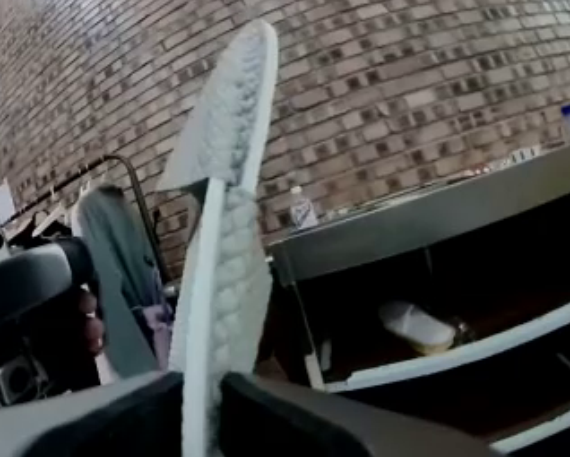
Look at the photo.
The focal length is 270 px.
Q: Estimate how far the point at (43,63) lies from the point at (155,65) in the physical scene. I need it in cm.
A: 82.3
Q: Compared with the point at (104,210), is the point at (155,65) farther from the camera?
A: yes
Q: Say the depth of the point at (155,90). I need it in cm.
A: 96.5
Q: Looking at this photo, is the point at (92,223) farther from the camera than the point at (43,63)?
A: no
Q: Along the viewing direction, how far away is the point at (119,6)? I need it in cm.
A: 95.0
